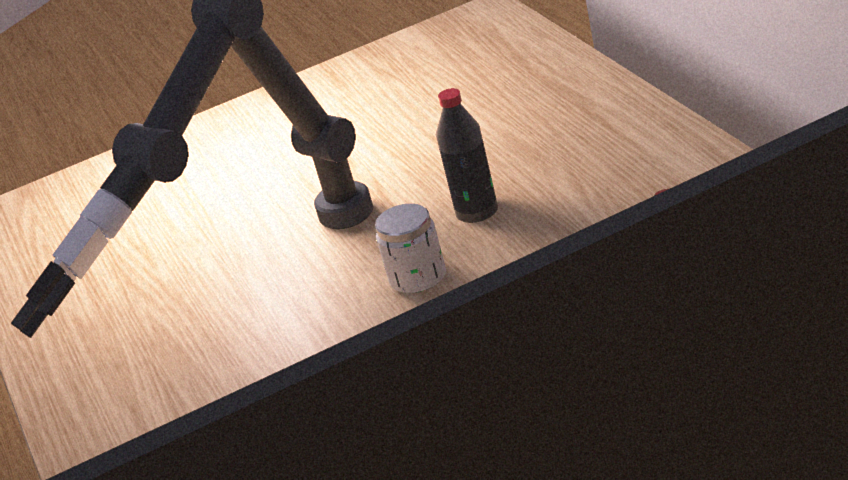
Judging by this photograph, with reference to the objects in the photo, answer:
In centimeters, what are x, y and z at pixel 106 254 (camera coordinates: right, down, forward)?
(-47.4, 2.2, 217.9)

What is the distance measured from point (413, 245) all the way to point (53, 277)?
459 mm

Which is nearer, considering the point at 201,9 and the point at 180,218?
the point at 201,9

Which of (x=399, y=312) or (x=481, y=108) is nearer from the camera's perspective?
(x=399, y=312)

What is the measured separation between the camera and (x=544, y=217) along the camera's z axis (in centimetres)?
200.5

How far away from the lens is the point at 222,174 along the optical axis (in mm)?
2303

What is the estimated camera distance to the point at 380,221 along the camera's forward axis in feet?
6.242

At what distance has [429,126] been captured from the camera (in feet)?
7.494

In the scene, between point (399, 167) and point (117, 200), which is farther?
point (399, 167)

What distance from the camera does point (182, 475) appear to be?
94.9cm

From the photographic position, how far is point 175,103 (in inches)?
69.54

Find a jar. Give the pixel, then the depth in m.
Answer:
[410, 248], 1.877 m

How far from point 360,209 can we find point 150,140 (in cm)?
43.5

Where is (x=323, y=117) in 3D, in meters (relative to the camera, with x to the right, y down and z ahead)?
(-0.138, -0.169, 2.008)

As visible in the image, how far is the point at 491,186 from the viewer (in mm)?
2022

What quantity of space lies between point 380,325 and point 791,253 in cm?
33.0

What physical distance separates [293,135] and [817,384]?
103.4cm

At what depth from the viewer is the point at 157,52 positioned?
4.502m
